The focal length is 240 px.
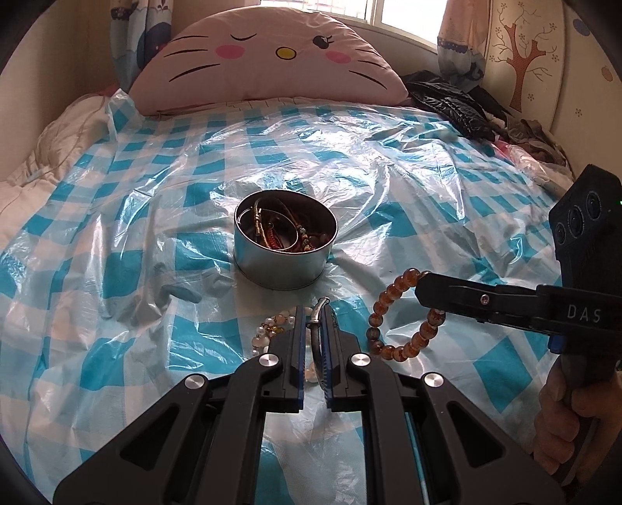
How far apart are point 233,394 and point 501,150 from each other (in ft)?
3.889

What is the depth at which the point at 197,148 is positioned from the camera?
1.489 ft

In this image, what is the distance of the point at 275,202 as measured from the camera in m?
0.257

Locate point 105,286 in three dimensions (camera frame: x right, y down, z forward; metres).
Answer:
(-0.222, 0.037, 0.189)

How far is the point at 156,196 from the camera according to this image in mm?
284

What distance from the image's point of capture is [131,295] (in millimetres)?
191

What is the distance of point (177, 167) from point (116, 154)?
219mm

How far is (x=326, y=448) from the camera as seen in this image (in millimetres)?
105

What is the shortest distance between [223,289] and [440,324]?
0.174 m

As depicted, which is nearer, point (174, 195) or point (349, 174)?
point (174, 195)

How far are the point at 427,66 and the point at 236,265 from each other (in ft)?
4.865

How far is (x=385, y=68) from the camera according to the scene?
28.88 inches

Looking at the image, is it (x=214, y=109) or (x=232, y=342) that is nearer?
(x=232, y=342)

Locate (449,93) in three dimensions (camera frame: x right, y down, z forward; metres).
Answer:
(0.645, -0.733, 0.769)

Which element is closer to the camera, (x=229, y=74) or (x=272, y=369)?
(x=272, y=369)

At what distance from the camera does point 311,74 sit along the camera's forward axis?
0.677 metres

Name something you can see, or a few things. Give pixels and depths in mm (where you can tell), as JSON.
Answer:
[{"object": "round metal tin", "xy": [286, 268], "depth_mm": 203}, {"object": "thin silver-and-dark bangle", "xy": [316, 330]}, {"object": "pale bead strand", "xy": [272, 330]}, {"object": "blue-checked plastic sheet", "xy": [117, 272], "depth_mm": 201}]

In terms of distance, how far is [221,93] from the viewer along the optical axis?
2.161 feet
